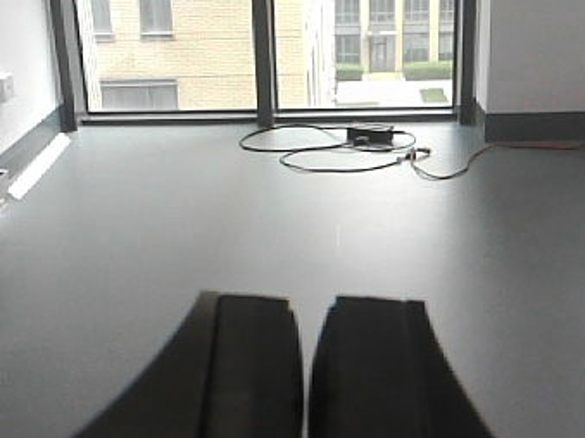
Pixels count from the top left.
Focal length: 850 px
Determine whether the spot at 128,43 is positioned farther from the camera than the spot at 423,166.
Yes

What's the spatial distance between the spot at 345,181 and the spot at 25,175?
1.1 m

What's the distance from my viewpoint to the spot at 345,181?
2.7 m

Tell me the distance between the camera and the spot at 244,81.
3.4 m

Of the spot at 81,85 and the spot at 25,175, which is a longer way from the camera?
The spot at 81,85

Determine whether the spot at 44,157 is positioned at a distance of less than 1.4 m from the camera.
No

